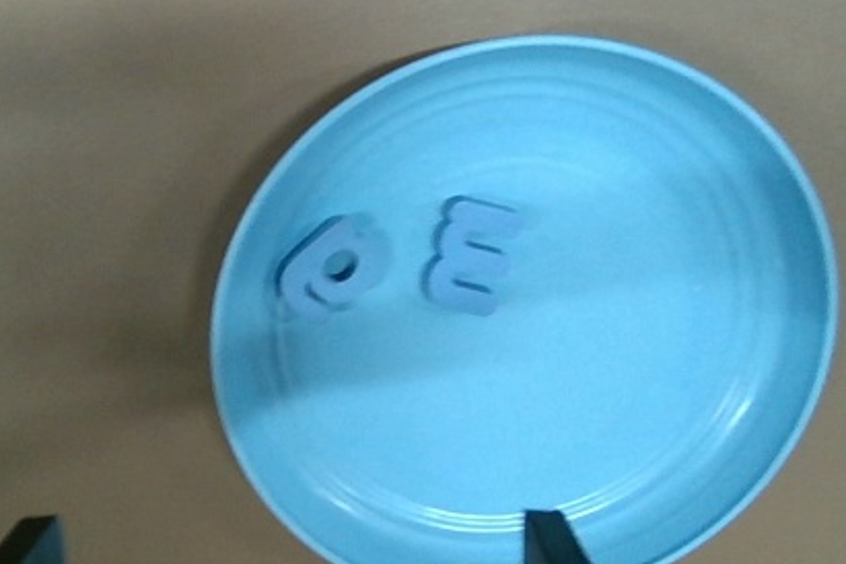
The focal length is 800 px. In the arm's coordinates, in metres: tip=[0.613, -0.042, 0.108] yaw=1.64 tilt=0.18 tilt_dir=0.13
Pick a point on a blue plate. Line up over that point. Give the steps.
Blue plate: pixel (534, 278)
Going straight down, the gripper lands at: (308, 324)
Offset right in the picture ≈ 0.075 m
Offset up in the picture ≈ 0.014 m
Picture right, in the arm's axes = (cos(yaw), sin(yaw)) = (cos(1.64), sin(1.64)) = (-0.069, 0.998)
Picture up, in the arm's axes = (-sin(yaw), cos(yaw)) = (-0.998, -0.069)
Move = offset right · picture right + offset up · picture up = 0.075 · (-0.069, 0.998) + 0.014 · (-0.998, -0.069) = (-0.019, 0.074) m
New position = tip + move = (0.613, -0.042) + (-0.019, 0.074) = (0.594, 0.032) m
Distance to move = √((-0.019)² + 0.074²) = 0.076 m
Lined up to begin with (within 0.02 m)? 0.076 ≥ 0.02, so no
